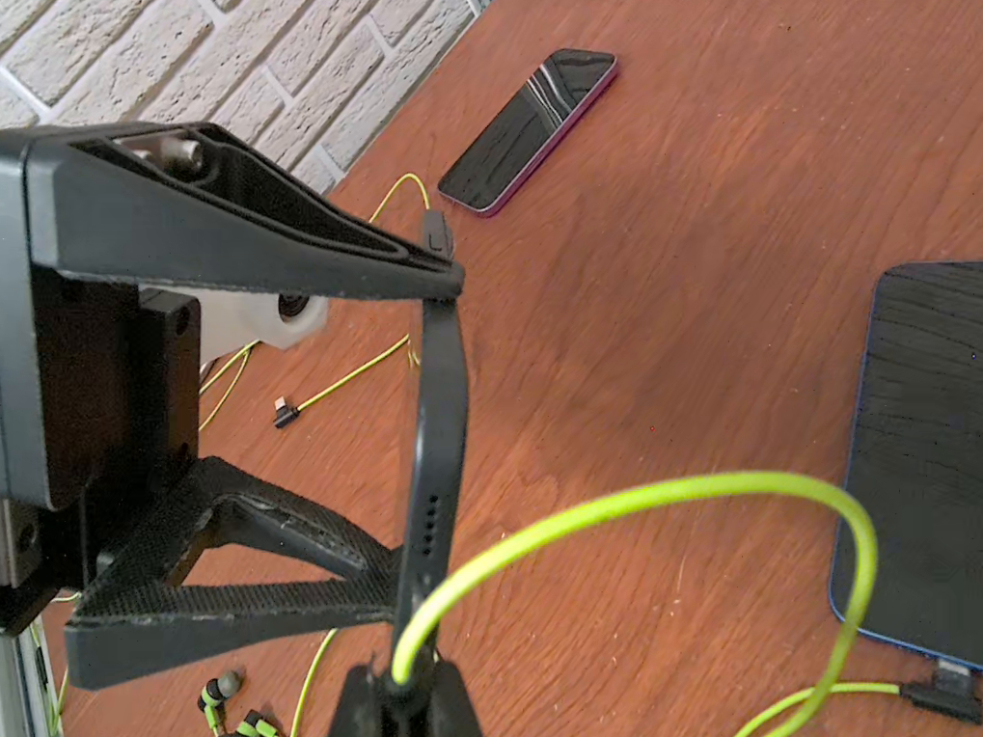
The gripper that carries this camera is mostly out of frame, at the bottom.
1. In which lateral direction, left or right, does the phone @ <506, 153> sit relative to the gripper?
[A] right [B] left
A
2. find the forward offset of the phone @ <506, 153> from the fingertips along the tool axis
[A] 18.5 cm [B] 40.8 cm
B
